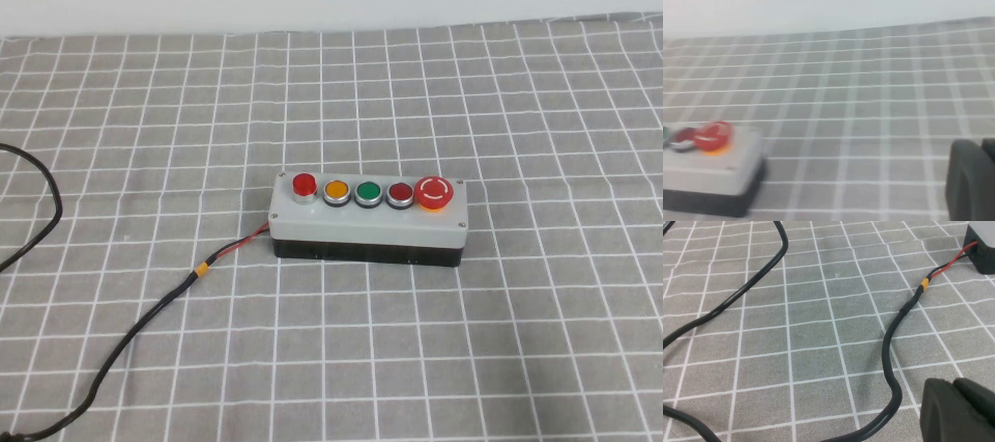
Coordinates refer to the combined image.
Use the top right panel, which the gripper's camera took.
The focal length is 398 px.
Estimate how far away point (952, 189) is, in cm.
11.3
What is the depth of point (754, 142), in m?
0.396
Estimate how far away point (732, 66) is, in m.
0.633
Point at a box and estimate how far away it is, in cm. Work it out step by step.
Position in the image: (690, 172)
Opposite edges: (691, 212), (692, 127)
Span in pixels = sqrt((692 - 691)**2 + (212 - 127)**2) = 85 px
Physical span ~ 8.4 cm
Distance from the camera = focal length * physical span / span in pixels = 398 * 8.4 / 85 = 39.3 cm
